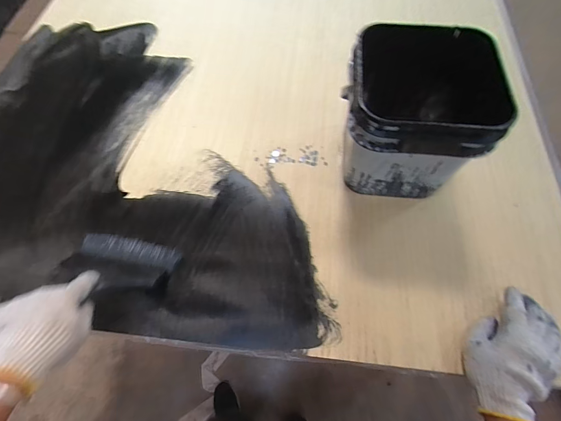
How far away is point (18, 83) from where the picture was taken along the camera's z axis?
0.700m

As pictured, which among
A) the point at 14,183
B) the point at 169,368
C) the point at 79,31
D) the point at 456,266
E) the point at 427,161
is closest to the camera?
the point at 427,161

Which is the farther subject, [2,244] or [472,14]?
[472,14]

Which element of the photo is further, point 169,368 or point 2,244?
point 169,368

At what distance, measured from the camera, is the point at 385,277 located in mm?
496

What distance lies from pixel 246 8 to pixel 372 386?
1399mm

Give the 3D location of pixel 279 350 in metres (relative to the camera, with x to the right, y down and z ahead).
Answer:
(-0.001, 0.212, 0.457)

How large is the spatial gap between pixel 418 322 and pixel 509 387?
0.416 ft

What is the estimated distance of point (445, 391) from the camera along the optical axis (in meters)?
1.113

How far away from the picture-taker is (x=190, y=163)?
60.2 cm

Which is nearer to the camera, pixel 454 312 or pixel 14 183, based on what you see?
pixel 454 312

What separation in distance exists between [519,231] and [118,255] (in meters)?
0.699

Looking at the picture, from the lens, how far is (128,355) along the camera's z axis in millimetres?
1278

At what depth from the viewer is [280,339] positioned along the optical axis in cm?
46.2

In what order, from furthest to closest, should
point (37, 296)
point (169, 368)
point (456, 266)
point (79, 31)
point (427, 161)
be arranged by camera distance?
point (169, 368)
point (79, 31)
point (456, 266)
point (427, 161)
point (37, 296)

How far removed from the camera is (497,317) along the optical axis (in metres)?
0.456

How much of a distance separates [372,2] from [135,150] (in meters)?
0.734

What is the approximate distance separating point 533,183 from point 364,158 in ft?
1.188

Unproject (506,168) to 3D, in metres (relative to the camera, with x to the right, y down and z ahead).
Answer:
(0.434, -0.081, 0.580)

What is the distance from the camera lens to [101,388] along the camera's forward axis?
1.227 metres

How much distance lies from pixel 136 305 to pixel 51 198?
279mm

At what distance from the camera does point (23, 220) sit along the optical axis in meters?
0.548

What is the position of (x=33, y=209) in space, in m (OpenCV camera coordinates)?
(-0.455, -0.001, 0.557)
